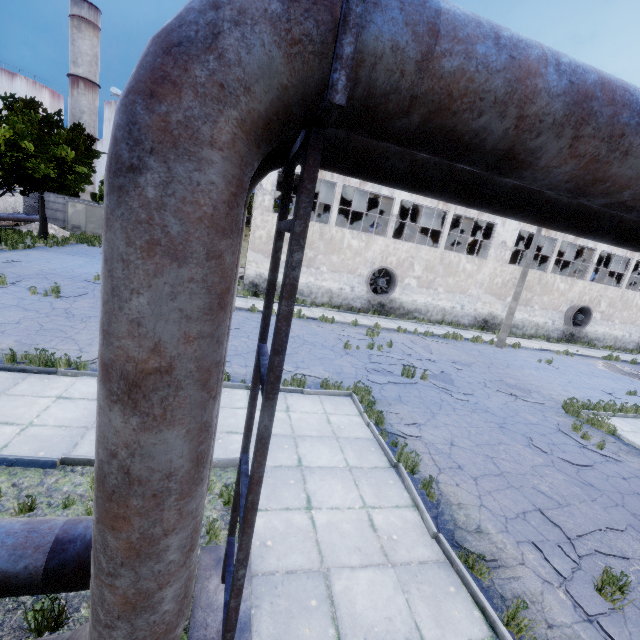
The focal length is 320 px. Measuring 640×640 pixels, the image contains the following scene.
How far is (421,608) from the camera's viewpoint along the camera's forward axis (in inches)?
162

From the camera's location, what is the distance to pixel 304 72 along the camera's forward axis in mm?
1266

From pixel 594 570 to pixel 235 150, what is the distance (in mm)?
7846

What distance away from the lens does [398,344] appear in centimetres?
1636

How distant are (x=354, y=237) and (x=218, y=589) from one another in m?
19.9

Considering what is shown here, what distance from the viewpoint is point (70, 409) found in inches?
258

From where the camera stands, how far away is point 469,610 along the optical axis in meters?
4.22

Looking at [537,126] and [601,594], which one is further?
[601,594]

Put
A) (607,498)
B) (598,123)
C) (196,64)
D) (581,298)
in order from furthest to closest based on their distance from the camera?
(581,298)
(607,498)
(598,123)
(196,64)

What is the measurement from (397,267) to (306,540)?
19.8 meters

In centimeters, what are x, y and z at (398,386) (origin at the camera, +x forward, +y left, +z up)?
(1111, -273, -231)

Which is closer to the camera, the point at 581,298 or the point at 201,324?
the point at 201,324

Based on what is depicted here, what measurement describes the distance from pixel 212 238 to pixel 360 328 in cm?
1713

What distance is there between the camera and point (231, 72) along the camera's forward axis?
1.18 m

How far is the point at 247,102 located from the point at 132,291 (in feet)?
2.90

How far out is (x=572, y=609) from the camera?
451 cm

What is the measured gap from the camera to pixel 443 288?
77.5 ft

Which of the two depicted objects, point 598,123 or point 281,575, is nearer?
point 598,123

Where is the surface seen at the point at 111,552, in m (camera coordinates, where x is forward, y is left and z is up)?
(1.65, 1.07, -1.20)

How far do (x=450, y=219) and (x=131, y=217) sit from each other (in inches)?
950

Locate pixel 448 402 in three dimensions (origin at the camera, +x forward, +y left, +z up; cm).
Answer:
(1062, -426, -274)

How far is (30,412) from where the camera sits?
6.24 m

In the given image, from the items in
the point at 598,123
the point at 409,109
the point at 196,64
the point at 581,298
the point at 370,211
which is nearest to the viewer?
the point at 196,64
